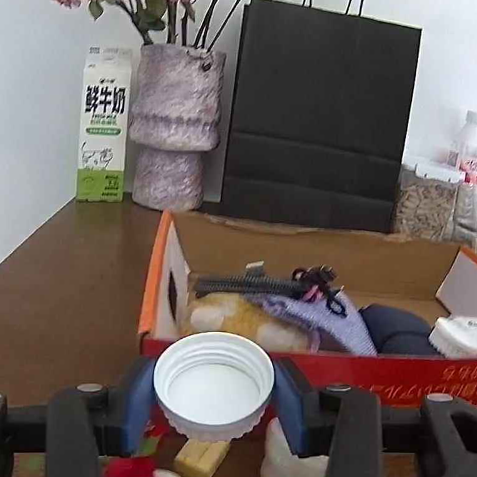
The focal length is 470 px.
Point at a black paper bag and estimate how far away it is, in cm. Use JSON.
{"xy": [319, 115], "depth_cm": 63.1}
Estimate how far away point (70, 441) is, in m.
0.077
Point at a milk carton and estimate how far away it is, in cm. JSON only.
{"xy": [104, 127], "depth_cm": 66.1}
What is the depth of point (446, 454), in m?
0.069
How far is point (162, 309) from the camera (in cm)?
29.6
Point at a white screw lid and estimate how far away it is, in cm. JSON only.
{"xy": [212, 385], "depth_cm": 13.2}
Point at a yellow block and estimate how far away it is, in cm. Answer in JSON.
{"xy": [200, 456], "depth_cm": 24.3}
